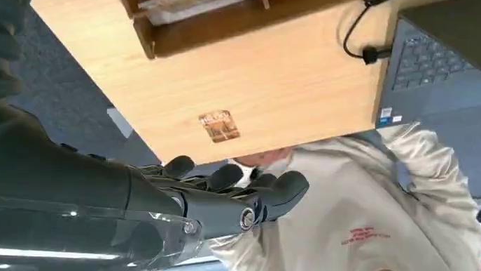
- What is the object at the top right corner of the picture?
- It is a dark laptop with its keyboard partly in view.
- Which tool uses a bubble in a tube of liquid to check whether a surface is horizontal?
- A spirit level
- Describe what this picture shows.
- A black robotic hand reaches in beside a light wooden table with a small brown card, a wooden object and a laptop on it, while a person in a pale top is at the table's edge.
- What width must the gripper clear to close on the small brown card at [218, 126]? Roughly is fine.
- About 5 centimeters
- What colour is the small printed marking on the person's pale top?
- The small printed marking on the top is red.
